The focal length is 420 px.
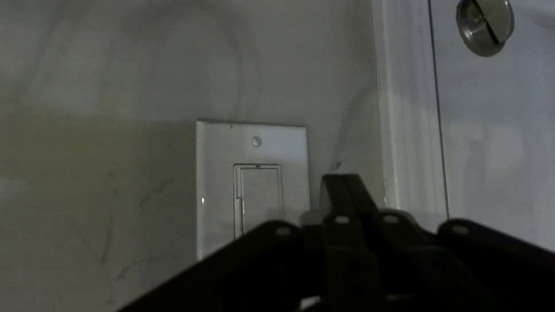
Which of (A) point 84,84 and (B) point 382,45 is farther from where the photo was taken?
(B) point 382,45

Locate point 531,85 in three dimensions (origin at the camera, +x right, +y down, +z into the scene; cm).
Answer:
(25.7, -7.2, 43.6)

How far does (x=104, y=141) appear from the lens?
248 mm

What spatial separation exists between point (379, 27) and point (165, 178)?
211mm

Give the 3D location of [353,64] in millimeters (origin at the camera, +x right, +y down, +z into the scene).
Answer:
(59, -72, 333)

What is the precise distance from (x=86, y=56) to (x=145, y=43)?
3.6cm

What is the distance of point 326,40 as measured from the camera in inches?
12.82

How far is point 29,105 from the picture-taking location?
0.23 m

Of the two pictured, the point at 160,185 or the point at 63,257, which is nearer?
the point at 63,257

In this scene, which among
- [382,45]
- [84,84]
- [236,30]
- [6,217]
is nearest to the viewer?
[6,217]

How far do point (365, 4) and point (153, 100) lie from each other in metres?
0.19

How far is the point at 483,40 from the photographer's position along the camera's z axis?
407 mm

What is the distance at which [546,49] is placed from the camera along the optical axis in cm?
45.6

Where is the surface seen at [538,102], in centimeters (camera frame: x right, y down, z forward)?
(26.5, -5.4, 43.7)

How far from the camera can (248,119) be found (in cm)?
28.8

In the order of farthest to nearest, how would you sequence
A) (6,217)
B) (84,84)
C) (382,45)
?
1. (382,45)
2. (84,84)
3. (6,217)

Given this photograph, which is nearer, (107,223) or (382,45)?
(107,223)

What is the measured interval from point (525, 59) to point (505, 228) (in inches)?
7.11

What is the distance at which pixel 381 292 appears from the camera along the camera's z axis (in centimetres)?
8.7

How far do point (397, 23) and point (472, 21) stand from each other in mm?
99

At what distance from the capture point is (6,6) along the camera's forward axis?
0.24 meters

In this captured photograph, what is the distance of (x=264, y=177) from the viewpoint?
282mm

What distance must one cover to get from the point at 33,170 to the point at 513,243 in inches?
9.07
